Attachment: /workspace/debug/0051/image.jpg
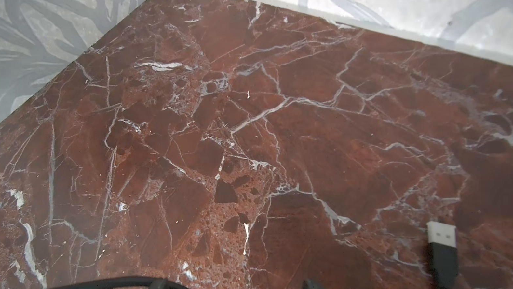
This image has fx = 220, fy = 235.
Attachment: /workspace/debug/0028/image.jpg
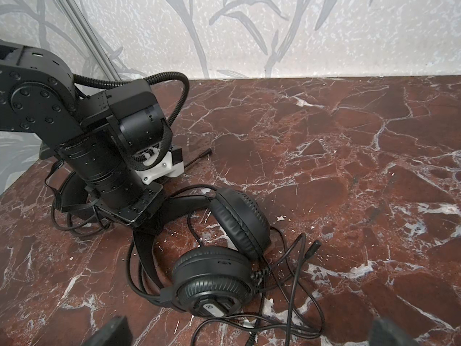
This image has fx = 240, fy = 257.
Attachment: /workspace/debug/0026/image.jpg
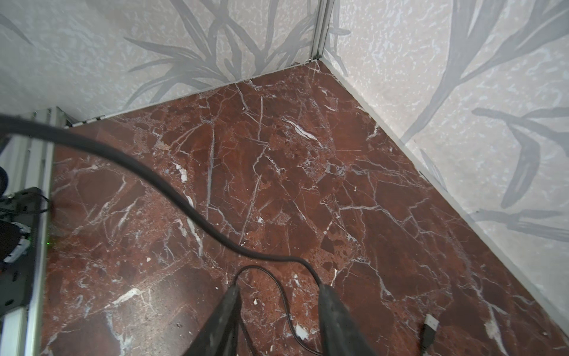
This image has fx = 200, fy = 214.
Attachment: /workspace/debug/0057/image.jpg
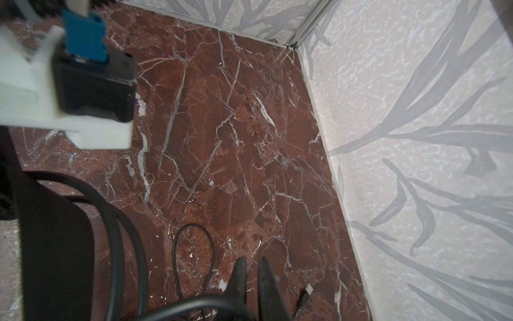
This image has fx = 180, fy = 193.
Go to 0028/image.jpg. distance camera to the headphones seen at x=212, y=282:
25.3 cm
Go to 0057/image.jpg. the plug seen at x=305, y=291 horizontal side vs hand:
right
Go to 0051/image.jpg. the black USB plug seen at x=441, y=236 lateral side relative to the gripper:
right
